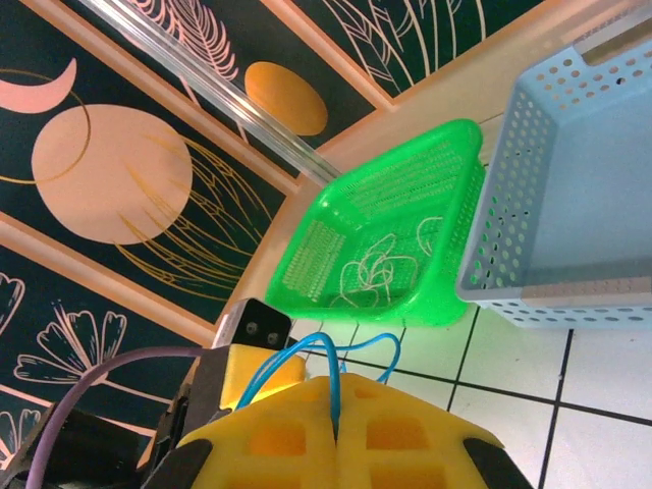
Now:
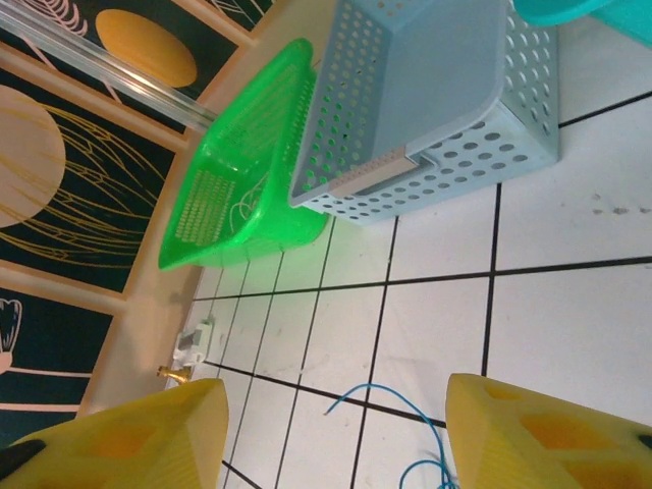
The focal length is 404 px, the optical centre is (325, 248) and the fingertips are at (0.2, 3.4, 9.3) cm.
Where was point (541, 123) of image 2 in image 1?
out of view
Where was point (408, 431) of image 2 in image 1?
out of view
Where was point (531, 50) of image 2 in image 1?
out of view
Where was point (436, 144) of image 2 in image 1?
out of view
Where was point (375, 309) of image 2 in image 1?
[540, 429]
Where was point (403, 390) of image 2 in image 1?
out of view
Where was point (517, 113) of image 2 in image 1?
out of view
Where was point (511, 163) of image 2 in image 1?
out of view
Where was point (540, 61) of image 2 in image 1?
out of view
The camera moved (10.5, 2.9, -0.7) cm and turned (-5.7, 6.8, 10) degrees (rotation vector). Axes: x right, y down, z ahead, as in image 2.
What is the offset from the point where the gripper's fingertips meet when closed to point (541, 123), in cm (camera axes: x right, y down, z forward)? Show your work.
In image 1: out of view, so can't triangulate
Estimated depth ≈ 24.1 cm
Right of the camera = (x - centre x) × depth / focal length = (541 - 325) × 24.1 / 404 = 12.9 cm
Down from the camera = (y - centre y) × depth / focal length = (123 - 248) × 24.1 / 404 = -7.5 cm
From the fingertips = (right, down, depth) - fingertips = (12.9, -7.5, 24.1) - (0.2, 3.4, 9.3) = (12.7, -10.9, 14.8) cm
Would closing now pinch that exact spot? no
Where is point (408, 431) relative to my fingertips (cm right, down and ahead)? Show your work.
In image 1: out of view, so can't triangulate
Estimated depth ≈ 27.6 cm
Right of the camera = (x - centre x) × depth / focal length = (408 - 325) × 27.6 / 404 = 5.7 cm
Down from the camera = (y - centre y) × depth / focal length = (431 - 248) × 27.6 / 404 = 12.5 cm
From the fingertips = (right, down, depth) - fingertips = (5.7, 12.5, 27.6) - (0.2, 3.4, 9.3) = (5.5, 9.1, 18.3) cm
Would closing now pinch that exact spot? no
